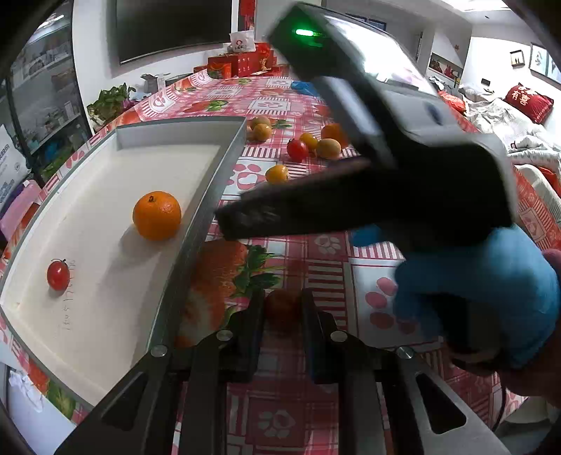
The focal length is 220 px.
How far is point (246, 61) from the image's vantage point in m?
1.728

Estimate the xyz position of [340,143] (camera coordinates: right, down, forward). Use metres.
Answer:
(0.071, -0.118, 0.239)

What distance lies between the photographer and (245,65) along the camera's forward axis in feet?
5.783

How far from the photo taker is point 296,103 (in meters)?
0.378

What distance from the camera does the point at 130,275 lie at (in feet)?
0.415

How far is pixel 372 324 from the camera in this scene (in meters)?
0.124

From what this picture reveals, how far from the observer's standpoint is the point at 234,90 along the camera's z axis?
444mm

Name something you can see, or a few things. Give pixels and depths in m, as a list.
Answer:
- white tray [224, 165]: 0.174 m
- small red cherry tomato [282, 306]: 0.114 m

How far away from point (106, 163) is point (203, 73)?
50.0 cm

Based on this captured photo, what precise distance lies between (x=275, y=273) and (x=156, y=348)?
0.092 meters

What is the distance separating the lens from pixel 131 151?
0.236 meters

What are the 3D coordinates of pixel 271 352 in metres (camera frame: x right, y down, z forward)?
(-0.007, 0.064, 0.110)

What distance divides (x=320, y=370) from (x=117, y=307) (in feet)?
0.438

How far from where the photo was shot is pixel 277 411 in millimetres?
88

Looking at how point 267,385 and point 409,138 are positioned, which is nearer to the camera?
point 409,138

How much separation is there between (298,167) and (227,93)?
0.369 m

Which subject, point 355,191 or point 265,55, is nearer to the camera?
point 355,191

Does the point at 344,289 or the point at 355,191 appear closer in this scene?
the point at 355,191
